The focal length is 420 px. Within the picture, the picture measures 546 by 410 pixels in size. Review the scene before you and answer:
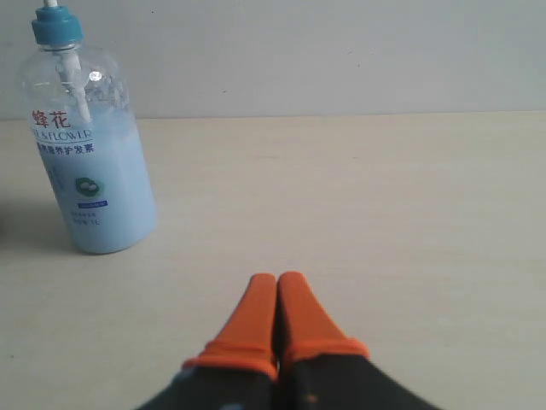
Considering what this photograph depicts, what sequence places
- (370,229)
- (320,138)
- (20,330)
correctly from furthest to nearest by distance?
(320,138), (370,229), (20,330)

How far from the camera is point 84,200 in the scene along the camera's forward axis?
1.238ft

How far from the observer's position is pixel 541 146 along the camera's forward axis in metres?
0.55

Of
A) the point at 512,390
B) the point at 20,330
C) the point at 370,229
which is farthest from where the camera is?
the point at 370,229

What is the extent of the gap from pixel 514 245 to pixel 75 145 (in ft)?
1.31

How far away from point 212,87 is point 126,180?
316 millimetres

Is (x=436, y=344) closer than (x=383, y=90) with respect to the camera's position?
Yes

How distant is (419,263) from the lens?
1.252 feet

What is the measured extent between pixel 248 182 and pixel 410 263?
21.6cm

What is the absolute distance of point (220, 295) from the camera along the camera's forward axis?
1.179ft

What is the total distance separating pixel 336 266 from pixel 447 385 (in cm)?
13.1

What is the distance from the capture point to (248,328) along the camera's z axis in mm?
84

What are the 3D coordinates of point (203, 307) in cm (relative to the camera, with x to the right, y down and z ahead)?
(-5.7, 9.9, 35.0)

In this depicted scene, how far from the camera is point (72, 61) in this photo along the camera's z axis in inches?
13.34

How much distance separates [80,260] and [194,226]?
112 mm

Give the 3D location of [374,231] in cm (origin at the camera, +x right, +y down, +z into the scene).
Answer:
(10.4, 4.4, 42.2)

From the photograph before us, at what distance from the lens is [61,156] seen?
1.162 feet

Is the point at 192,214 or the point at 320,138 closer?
the point at 192,214

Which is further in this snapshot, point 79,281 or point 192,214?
point 192,214

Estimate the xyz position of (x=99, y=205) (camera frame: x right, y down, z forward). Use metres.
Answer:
(-0.156, 0.016, 0.382)

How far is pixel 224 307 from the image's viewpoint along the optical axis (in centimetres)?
34.8

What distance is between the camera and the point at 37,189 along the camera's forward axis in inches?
20.70

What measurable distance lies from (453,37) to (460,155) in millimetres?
174
